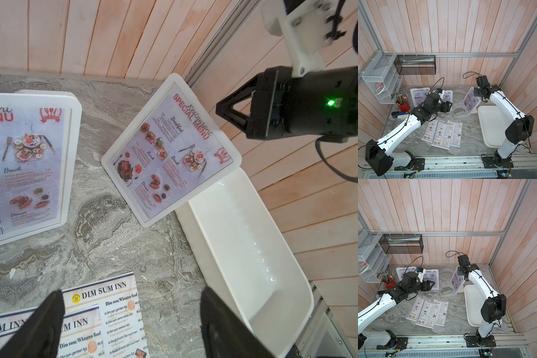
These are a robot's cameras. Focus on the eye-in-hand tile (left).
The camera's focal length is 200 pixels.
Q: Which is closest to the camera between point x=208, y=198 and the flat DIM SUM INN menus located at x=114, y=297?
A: The flat DIM SUM INN menus located at x=114, y=297
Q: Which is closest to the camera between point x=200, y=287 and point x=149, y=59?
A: Point x=200, y=287
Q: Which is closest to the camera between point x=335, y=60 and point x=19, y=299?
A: Point x=19, y=299
